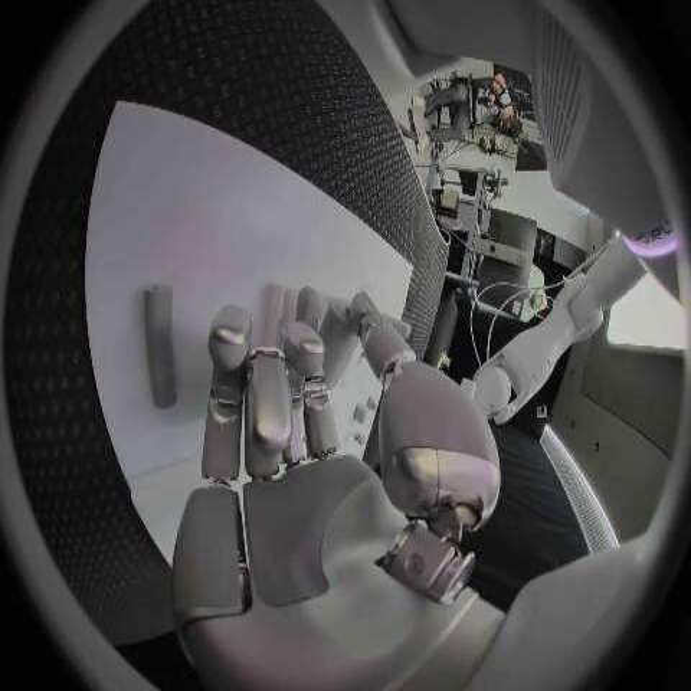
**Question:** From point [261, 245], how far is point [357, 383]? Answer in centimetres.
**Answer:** 20.1 cm

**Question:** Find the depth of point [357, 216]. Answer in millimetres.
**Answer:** 183 mm

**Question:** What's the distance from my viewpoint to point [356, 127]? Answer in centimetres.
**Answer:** 14.0 cm

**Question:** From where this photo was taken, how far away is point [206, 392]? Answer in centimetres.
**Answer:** 10.9 cm

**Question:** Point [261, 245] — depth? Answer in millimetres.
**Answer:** 113 mm

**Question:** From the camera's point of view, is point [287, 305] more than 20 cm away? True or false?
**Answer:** False

